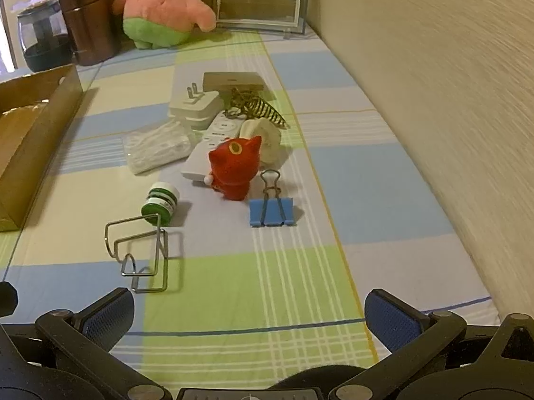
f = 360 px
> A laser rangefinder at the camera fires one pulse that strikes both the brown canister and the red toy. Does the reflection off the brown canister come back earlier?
No
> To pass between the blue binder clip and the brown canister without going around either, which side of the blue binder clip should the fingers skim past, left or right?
Left
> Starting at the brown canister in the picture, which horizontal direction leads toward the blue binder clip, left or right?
Right
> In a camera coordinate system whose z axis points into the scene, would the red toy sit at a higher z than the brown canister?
No
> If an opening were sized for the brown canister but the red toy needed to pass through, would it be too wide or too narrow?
Too wide
